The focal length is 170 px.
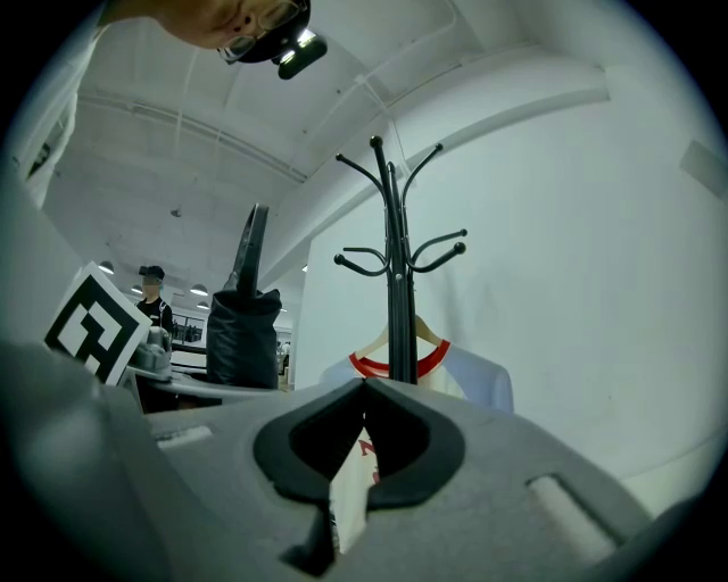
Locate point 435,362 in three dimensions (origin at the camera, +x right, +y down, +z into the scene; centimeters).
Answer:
(15.2, 15.8, 34.1)

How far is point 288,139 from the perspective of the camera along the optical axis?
168.8 centimetres

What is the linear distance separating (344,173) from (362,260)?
1.056 metres

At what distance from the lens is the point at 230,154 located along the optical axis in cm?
178.9

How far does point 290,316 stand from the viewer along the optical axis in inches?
204.37

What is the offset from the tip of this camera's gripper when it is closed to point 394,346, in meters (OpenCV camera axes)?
(0.061, 0.053, 0.200)

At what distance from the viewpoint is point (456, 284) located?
0.564 meters

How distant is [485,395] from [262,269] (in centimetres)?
331.8

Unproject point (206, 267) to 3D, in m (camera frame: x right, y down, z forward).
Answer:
(-5.299, -0.723, 4.507)

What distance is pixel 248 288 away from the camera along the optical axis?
0.137m

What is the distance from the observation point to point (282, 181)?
8.010ft

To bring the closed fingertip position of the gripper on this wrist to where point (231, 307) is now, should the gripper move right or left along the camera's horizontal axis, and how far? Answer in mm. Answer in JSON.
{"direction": "left", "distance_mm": 109}

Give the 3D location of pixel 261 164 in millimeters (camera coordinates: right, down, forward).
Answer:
(-1495, -1804, 1920)

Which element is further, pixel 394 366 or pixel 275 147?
pixel 275 147

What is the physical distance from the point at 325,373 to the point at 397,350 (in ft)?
0.747

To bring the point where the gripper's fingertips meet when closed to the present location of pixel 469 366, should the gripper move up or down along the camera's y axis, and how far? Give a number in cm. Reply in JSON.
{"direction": "down", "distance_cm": 10.9}

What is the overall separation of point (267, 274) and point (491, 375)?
2918mm

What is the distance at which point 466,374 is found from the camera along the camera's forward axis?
30.6 centimetres

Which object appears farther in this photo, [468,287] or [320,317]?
[320,317]

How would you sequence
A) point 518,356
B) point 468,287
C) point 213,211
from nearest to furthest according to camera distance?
point 518,356
point 468,287
point 213,211

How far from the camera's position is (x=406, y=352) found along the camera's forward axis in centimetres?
30.1

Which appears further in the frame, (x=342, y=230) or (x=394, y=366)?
(x=342, y=230)

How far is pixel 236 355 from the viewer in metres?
0.120

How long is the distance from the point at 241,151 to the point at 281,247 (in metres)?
1.527

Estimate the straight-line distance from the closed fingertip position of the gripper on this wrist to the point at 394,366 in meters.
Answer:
0.215

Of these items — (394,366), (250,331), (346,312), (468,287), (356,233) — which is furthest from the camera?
(356,233)

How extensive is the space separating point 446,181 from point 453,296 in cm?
56.1
